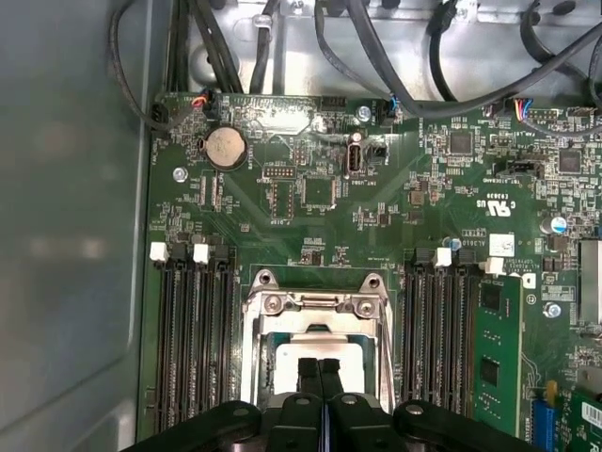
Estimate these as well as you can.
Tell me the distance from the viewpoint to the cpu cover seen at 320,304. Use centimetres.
18.5 cm
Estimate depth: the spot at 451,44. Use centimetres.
21.2 cm
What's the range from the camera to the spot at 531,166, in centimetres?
18.4 cm
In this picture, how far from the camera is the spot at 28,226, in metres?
0.113 m
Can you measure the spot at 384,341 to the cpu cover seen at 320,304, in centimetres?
3.8 cm
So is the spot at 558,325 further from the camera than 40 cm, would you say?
no
